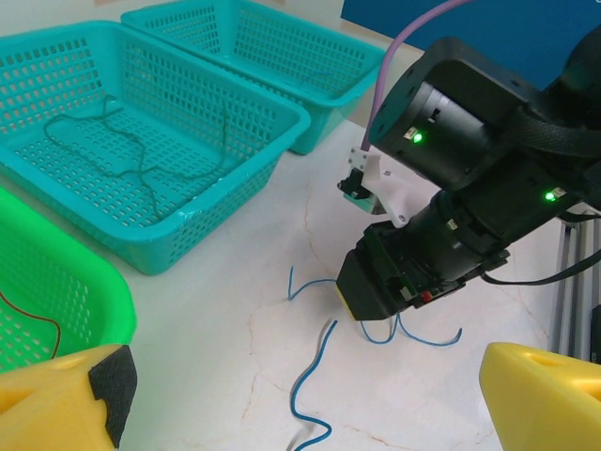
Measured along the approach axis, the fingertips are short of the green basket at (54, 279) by 15.3 cm.
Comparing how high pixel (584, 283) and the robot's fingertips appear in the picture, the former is higher.
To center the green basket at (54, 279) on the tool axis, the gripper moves 18.2 cm left and 8.0 cm down.
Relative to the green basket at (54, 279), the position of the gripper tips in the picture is lower.
